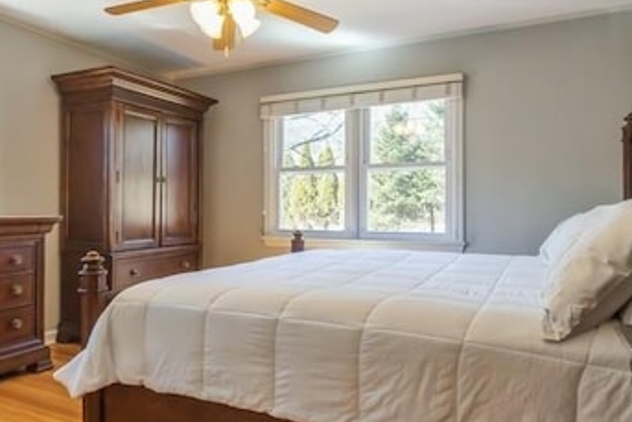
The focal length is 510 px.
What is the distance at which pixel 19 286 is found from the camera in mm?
3002

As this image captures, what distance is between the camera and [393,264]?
2.56 m

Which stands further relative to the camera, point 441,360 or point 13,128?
point 13,128

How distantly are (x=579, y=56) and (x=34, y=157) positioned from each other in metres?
3.95

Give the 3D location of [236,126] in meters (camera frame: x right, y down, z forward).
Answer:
(-0.75, -0.79, 4.68)

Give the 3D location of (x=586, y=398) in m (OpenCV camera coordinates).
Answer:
(0.64, 0.45, 1.23)

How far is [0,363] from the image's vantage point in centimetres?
285

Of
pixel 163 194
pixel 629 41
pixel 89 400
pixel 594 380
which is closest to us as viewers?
pixel 594 380

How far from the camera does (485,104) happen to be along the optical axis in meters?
3.81

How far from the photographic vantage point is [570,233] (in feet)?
7.52

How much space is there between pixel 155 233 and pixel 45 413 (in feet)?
6.30

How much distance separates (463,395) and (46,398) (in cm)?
229

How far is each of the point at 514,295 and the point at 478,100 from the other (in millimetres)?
2457

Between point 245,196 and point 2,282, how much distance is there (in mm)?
2206

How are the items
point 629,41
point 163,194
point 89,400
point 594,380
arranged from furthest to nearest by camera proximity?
point 163,194 > point 629,41 > point 89,400 > point 594,380

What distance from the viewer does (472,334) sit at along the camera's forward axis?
4.48 ft

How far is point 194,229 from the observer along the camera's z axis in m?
4.68

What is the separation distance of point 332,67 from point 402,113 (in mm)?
737

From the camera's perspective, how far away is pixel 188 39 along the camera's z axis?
3.98m

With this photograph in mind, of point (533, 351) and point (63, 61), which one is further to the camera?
point (63, 61)

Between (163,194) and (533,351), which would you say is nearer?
(533,351)

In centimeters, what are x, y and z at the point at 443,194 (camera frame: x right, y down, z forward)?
(98, -13, 398)

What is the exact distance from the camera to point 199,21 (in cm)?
238
